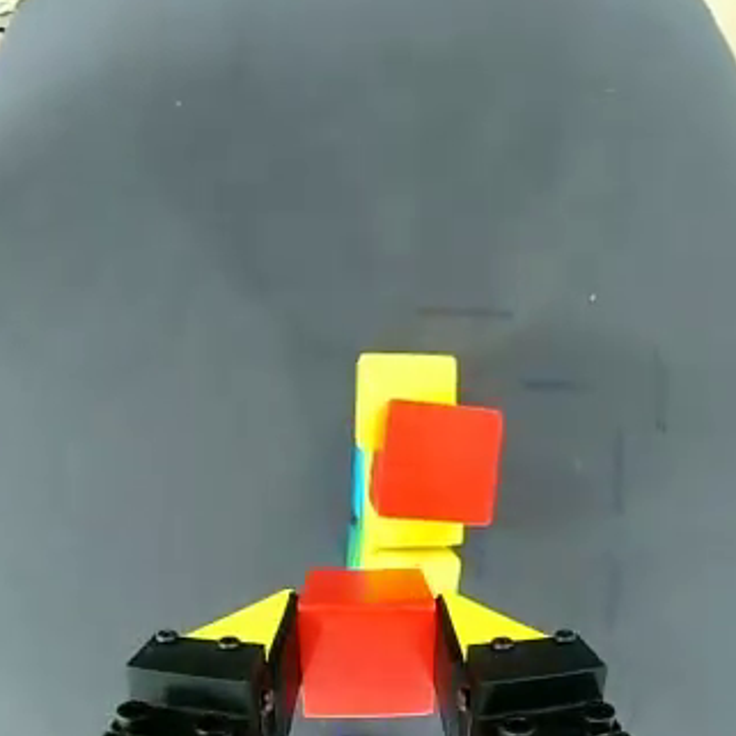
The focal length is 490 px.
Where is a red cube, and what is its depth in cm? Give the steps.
Position in the image: (439, 462)
Opposite edges: (375, 456), (498, 468)
Size in the image = √((498 - 375)² + (468 - 456)²) = 124 px
True size ≈ 3.1 cm
Depth = focal length × true size / size in the image = 490 × 3.1 / 124 = 12.2 cm
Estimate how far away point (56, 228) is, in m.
0.22
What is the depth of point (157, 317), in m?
0.23
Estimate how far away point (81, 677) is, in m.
0.22
